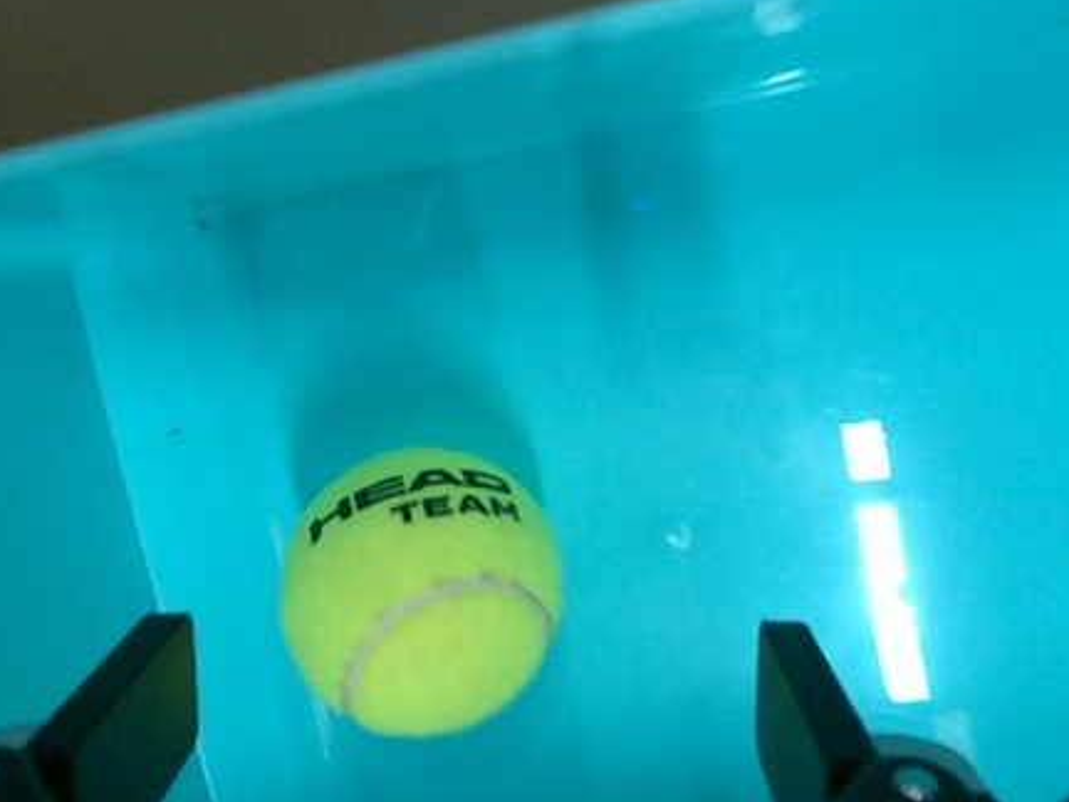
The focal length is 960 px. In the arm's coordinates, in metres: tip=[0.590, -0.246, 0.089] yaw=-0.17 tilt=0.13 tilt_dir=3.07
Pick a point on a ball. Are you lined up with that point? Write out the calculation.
Ball: pixel (424, 575)
Spot straight below the gripper: (519, 549)
Error right in the image: about -0.019 m
Error up in the image: about -0.003 m
Image right, in the arm's axes = (cos(yaw), sin(yaw)) = (cos(-0.17), sin(-0.17)) = (0.986, -0.169)
Image up, in the arm's axes = (-sin(yaw), cos(yaw)) = (0.169, 0.986)
Move = error right * image right + error up * image up = -0.019 * (0.986, -0.169) + (-0.003) * (0.169, 0.986) = (-0.019, 0.000) m
Target = tip + move = (0.590, -0.246) + (-0.019, 0.000) = (0.571, -0.246) m
Distance to move = sqrt((-0.019)^2 + 0.000^2) = 0.019 m
Lined up (within 0.02 m)? 0.019 < 0.02, so yes
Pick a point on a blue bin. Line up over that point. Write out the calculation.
Blue bin: pixel (879, 288)
Spot straight below the gripper: (519, 549)
Error right in the image: about 0.083 m
Error up in the image: about 0.050 m
Image right, in the arm's axes = (cos(yaw), sin(yaw)) = (cos(-0.17), sin(-0.17)) = (0.986, -0.169)
Image up, in the arm's axes = (-sin(yaw), cos(yaw)) = (0.169, 0.986)
Move = error right * image right + error up * image up = 0.083 * (0.986, -0.169) + 0.050 * (0.169, 0.986) = (0.090, 0.035) m
Target = tip + move = (0.590, -0.246) + (0.090, 0.035) = (0.680, -0.211) m
Distance to move = sqrt(0.090^2 + 0.035^2) = 0.097 m
Lined up before the move (within 0.02 m)? 0.097 >= 0.02, so no
